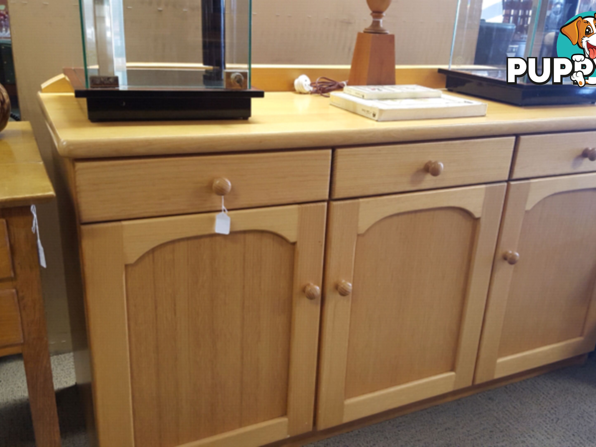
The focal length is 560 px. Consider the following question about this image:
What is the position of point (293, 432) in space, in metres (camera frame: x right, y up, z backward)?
(-0.01, -0.46, -1.24)

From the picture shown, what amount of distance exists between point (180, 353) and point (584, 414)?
109cm

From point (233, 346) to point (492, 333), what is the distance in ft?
2.24

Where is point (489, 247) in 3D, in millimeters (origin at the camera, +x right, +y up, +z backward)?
(443, -56, -1283)

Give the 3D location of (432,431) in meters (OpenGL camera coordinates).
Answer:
(0.33, -0.52, -1.38)

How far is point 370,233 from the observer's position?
1.14 metres

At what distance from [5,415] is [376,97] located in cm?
117

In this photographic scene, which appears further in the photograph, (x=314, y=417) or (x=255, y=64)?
(x=255, y=64)

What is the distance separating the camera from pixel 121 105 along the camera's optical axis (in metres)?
0.98

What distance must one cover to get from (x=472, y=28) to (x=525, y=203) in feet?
1.75

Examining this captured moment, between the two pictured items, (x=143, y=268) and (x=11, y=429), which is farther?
(x=11, y=429)

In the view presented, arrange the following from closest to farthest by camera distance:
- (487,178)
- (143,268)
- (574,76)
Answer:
1. (143,268)
2. (487,178)
3. (574,76)

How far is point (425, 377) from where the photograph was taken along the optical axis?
4.46ft

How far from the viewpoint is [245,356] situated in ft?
3.68

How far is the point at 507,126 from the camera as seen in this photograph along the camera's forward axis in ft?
3.85

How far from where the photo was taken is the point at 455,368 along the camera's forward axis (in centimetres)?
139

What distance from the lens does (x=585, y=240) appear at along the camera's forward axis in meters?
1.43

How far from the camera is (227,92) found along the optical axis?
40.9 inches

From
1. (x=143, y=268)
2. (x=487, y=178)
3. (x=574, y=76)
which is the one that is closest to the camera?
(x=143, y=268)

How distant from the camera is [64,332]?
5.25ft

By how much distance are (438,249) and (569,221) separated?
1.30ft

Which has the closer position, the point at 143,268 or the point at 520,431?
the point at 143,268

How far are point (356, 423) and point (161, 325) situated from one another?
24.2 inches
